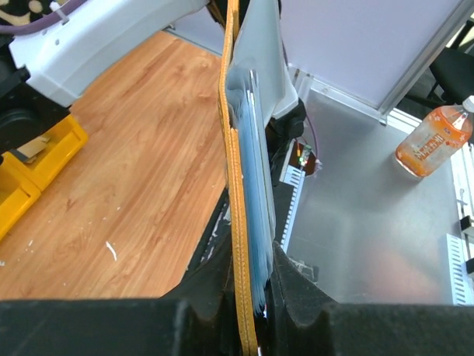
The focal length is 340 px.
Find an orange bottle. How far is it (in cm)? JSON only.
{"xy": [444, 131], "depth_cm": 68.9}
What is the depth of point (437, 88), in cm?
252.6
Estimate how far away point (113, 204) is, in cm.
52.1
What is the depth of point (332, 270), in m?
0.577
